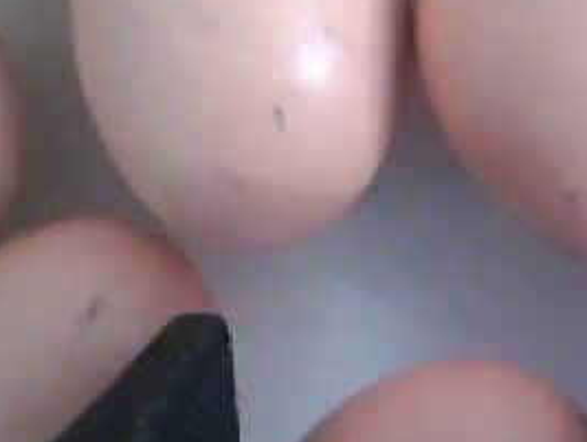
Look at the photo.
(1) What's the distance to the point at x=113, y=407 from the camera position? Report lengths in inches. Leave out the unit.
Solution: 3.9
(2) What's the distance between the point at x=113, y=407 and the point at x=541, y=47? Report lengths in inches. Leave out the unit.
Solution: 2.1
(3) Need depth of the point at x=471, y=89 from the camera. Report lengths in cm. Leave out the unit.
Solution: 11.5
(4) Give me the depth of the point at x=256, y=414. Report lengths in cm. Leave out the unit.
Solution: 18.3
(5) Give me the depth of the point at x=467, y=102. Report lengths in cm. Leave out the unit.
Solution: 11.7
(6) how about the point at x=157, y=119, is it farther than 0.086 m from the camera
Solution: Yes.
